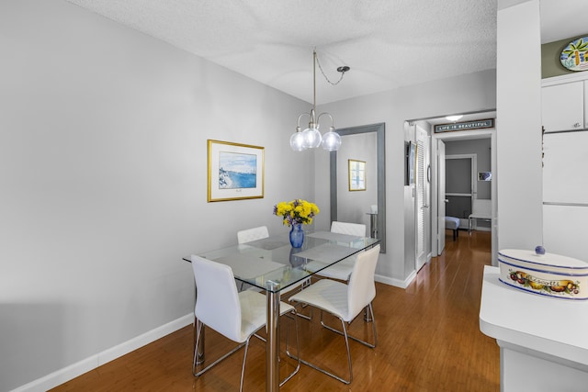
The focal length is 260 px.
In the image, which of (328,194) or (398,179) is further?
(328,194)

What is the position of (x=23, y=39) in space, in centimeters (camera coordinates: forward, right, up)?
(165, -171, 99)

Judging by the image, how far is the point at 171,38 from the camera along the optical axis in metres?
2.28

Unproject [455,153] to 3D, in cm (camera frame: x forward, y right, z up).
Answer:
(760, 469, 123)

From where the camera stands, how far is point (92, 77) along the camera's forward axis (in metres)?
1.94

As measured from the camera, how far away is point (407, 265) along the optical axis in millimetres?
3555

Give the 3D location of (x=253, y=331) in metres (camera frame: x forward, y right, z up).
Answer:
(1.68, -0.26, -0.87)

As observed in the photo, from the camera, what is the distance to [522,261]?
1131 millimetres

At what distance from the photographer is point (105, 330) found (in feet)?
6.63

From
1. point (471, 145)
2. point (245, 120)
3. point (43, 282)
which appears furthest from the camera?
point (471, 145)

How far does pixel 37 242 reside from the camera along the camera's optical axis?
172 centimetres

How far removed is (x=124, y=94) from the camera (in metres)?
2.10

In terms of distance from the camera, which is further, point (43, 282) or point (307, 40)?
point (307, 40)

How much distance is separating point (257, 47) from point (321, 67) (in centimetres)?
76

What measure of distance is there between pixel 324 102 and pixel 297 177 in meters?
1.27

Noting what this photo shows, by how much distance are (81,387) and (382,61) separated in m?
3.72

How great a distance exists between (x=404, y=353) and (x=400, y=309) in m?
0.80

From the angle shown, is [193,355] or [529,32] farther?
[193,355]

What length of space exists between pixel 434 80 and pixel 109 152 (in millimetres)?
3523

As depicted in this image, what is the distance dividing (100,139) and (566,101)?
3620 mm

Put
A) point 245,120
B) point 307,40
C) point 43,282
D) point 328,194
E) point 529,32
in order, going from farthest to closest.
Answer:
point 328,194 → point 245,120 → point 307,40 → point 43,282 → point 529,32

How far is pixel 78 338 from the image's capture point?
1893 millimetres

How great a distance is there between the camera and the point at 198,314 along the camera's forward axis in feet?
6.02
